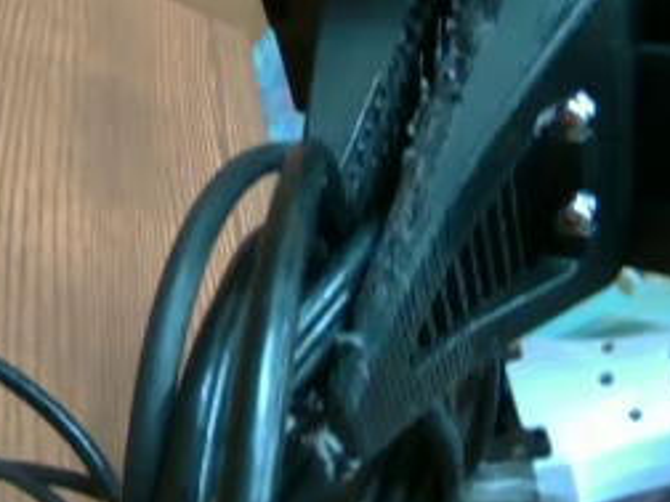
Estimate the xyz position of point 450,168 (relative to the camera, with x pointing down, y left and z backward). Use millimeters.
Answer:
(-12, -16, -134)

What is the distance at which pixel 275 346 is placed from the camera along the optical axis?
0.357 feet

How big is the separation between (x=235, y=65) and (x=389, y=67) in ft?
2.262

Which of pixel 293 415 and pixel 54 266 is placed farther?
pixel 54 266

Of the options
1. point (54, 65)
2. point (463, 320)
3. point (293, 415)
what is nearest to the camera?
point (293, 415)

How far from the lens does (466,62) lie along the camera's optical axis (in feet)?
0.459

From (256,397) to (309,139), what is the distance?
49 millimetres

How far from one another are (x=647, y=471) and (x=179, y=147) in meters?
0.423

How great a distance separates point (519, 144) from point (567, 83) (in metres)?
0.012

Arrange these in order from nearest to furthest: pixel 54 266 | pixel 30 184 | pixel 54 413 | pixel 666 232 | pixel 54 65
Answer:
pixel 666 232
pixel 54 413
pixel 54 266
pixel 30 184
pixel 54 65

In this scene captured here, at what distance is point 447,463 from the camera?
0.171 m

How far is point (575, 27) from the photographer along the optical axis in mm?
139

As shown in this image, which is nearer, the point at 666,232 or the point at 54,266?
the point at 666,232

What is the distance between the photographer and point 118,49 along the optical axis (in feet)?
2.356

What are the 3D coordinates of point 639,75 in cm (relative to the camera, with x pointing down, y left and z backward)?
(-3.0, -5.0, -15.9)

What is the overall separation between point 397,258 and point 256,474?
41 millimetres

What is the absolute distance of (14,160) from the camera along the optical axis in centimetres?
55.5

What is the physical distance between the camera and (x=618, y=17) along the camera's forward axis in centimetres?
14.4

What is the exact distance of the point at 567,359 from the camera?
0.398 meters

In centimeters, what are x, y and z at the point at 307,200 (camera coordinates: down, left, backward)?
(-0.7, 0.4, -12.6)

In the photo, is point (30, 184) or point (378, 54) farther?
point (30, 184)

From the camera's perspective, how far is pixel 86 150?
0.609 metres
